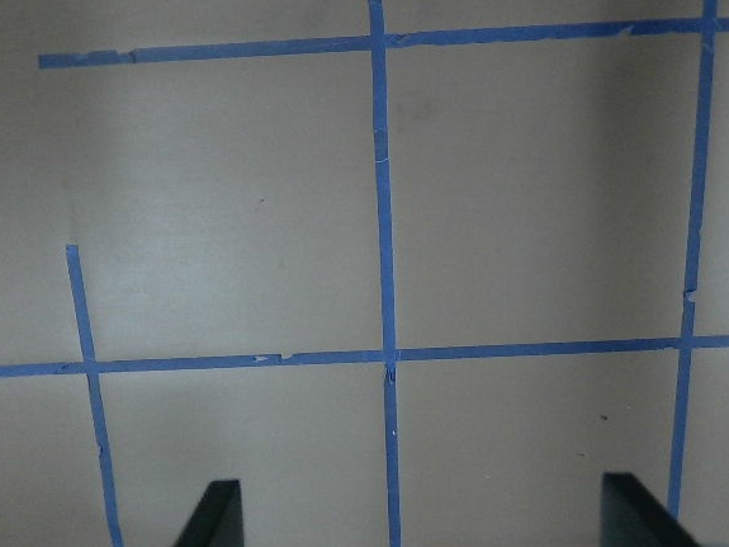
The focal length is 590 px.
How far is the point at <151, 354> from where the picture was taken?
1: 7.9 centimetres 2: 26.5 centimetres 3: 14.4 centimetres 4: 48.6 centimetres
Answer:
4
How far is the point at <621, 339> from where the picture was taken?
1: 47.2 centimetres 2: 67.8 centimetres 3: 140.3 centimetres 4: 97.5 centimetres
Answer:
1
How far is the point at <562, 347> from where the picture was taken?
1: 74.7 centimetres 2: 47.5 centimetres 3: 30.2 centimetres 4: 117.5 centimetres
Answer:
2
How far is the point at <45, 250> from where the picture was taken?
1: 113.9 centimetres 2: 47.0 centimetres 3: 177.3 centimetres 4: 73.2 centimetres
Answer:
2
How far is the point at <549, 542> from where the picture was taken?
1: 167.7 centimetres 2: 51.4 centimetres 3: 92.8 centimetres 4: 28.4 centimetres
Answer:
2
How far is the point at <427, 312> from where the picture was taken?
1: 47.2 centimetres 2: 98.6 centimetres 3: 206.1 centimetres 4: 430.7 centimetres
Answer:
1
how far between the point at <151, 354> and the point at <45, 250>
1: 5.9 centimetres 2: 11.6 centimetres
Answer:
2
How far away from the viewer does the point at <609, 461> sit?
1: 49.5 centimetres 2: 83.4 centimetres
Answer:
1
